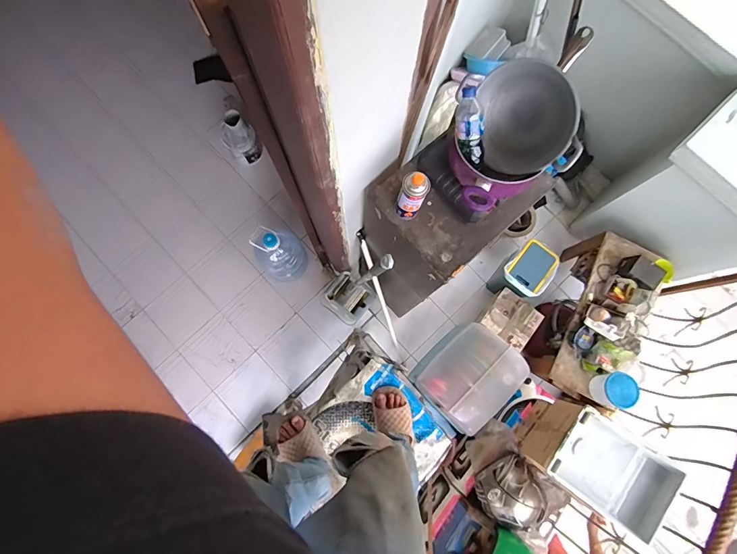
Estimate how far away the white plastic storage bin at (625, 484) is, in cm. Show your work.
Edge pixels: (563, 438), (668, 509)
Physical size ≈ 41.5 cm
Size in the image = √((668 − 563)² + (509 − 438)²) = 127 px
Focal length ≈ 390 px
Depth = focal length × physical size ÷ size in the image = 390 × 41.5 ÷ 127 = 127.4 cm
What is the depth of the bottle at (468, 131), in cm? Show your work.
Edge pixels: (471, 85), (471, 164)
Physical size ≈ 19.1 cm
Size in the image = 164 − 85 = 79 px
Depth = focal length × physical size ÷ size in the image = 390 × 19.1 ÷ 79 = 94.3 cm
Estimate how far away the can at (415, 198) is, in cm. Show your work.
Edge pixels: (422, 172), (400, 217)
Physical size ≈ 12.9 cm
Size in the image = √((422 − 400)² + (217 − 172)²) = 50 px
Depth = focal length × physical size ÷ size in the image = 390 × 12.9 ÷ 50 = 100.6 cm
